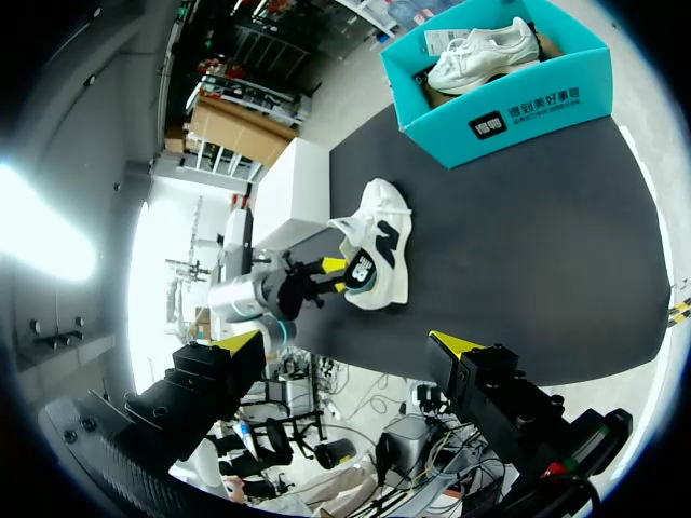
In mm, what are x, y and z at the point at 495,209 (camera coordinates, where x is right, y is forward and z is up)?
(253, 327, 77)

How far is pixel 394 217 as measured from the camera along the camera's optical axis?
45.3cm

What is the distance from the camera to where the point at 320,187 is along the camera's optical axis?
712 mm

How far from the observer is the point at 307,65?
3.67 metres

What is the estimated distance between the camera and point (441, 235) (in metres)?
0.41

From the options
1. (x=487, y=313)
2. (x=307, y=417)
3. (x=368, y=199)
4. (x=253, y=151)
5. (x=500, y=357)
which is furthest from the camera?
(x=253, y=151)

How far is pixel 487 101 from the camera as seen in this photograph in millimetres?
218

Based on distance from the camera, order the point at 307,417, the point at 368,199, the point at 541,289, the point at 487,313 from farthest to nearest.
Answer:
the point at 307,417 → the point at 368,199 → the point at 487,313 → the point at 541,289

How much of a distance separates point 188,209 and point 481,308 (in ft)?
17.35

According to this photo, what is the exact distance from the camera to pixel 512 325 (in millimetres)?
280

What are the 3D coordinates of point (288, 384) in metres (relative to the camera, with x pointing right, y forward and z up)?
(-0.523, 1.768, -1.169)

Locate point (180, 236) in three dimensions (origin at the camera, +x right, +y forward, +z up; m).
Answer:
(-3.446, 3.824, 0.368)

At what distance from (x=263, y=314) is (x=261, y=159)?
3748mm

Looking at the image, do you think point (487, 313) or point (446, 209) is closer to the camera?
point (487, 313)

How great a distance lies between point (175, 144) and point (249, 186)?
216.7 centimetres

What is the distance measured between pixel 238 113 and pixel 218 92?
50.1 centimetres

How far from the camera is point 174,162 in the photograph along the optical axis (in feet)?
12.26

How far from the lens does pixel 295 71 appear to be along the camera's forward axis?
3616mm

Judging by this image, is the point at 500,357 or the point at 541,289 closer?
the point at 500,357

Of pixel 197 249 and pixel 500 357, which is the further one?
pixel 197 249

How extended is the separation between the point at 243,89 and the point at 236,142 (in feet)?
3.06

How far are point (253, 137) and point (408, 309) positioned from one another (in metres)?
3.59

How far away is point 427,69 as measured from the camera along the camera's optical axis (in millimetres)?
401
